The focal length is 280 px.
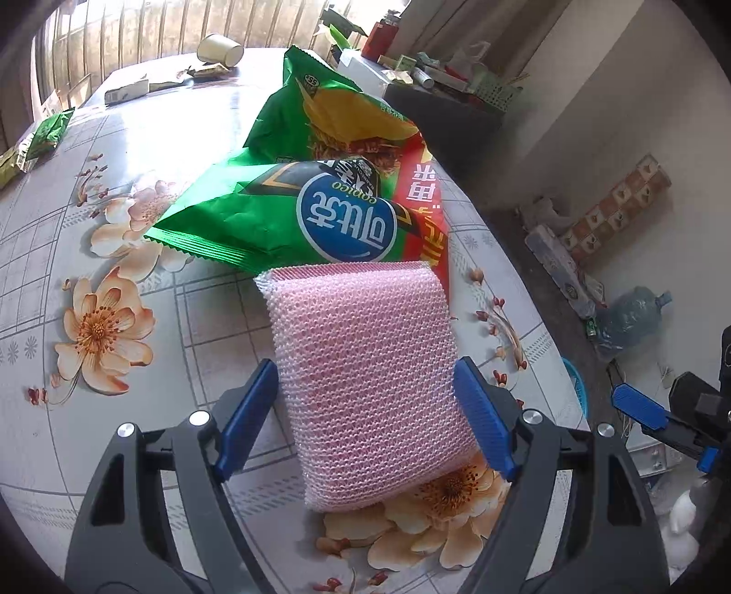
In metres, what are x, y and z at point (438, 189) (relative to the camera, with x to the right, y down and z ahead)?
(0.054, -0.079, 0.198)

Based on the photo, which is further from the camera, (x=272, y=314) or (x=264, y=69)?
(x=264, y=69)

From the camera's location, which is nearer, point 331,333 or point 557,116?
point 331,333

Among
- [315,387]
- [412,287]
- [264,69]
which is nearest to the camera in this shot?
[315,387]

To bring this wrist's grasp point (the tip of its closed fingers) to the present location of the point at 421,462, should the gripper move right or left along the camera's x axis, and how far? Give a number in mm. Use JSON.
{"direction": "right", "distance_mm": 22}

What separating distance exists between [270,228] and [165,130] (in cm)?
18.7

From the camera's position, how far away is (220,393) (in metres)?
0.107

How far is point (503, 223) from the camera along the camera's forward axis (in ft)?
3.872

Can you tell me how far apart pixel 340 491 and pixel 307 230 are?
11.0 cm

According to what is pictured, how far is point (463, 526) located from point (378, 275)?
14.0cm

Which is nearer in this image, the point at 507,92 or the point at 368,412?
the point at 368,412

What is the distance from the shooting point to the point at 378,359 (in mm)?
104

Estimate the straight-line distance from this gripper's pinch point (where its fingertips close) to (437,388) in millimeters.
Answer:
37

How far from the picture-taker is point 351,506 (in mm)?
82

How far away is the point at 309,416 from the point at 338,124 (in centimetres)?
20.4

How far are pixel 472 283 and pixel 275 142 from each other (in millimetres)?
170

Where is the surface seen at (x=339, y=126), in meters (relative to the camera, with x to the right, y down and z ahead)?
(-0.021, -0.132, 0.194)

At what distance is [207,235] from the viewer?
4.21 inches

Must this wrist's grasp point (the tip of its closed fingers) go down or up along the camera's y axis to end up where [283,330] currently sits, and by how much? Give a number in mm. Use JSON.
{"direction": "up", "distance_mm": 22}

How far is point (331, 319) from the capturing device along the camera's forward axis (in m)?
0.103

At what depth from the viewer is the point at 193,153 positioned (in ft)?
0.546

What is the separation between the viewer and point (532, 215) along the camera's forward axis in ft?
4.094

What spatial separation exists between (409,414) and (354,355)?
3.2 centimetres

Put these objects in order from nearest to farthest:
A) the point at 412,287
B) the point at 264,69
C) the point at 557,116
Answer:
the point at 412,287 → the point at 264,69 → the point at 557,116

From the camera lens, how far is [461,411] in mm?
109

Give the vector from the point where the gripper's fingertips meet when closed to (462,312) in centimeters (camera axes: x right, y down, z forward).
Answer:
(6.1, -2.3, 4.2)

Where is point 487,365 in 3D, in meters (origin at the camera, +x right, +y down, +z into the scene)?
(0.075, 0.044, 0.158)
